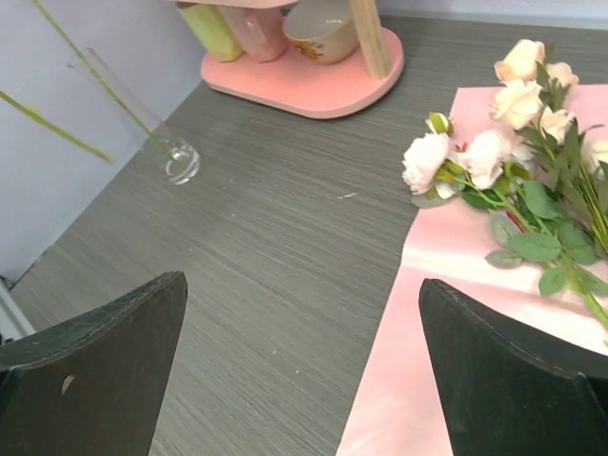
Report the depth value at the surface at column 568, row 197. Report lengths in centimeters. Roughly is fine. The depth is 36 cm.
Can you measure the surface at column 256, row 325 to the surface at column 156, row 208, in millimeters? Around 284 mm.
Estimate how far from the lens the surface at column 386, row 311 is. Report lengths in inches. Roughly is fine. 16 in.
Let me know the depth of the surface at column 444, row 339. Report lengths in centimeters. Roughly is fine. Around 12 cm.
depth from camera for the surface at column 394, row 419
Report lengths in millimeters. Close to 355 mm.
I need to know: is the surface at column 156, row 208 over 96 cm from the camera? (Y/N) N.
